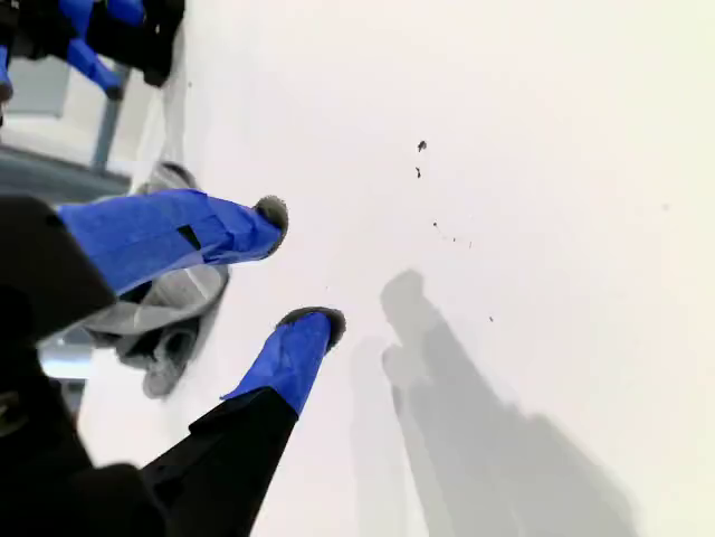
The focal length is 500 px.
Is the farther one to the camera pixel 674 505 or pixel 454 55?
pixel 454 55

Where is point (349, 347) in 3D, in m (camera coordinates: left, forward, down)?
(0.004, 0.173, 0.027)

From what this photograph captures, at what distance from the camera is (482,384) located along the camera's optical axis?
124mm

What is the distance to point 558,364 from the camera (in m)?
0.11

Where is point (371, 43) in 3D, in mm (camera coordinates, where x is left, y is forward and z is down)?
(-4, 192, -85)

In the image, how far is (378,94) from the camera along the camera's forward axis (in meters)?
0.18

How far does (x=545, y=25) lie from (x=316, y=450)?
0.15 metres

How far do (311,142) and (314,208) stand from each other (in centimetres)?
3.3

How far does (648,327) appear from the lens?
94mm

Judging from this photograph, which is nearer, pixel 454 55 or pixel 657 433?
pixel 657 433

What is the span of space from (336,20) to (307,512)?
199 millimetres

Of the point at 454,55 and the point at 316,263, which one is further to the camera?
the point at 316,263

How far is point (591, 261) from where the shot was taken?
105 mm

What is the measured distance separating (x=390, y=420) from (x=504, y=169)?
7.9 centimetres

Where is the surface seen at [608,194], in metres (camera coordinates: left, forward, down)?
(-0.050, 0.104, -0.015)

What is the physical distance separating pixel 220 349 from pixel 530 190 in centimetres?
19.9

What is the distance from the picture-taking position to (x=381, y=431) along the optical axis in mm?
153

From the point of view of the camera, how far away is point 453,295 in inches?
5.35

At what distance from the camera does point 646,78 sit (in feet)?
0.33

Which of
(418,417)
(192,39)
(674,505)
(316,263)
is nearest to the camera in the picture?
(674,505)

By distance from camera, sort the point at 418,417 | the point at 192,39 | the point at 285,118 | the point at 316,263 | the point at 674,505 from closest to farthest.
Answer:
1. the point at 674,505
2. the point at 418,417
3. the point at 316,263
4. the point at 285,118
5. the point at 192,39

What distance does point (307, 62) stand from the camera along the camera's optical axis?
0.782ft

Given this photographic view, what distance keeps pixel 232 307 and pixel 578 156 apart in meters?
0.20
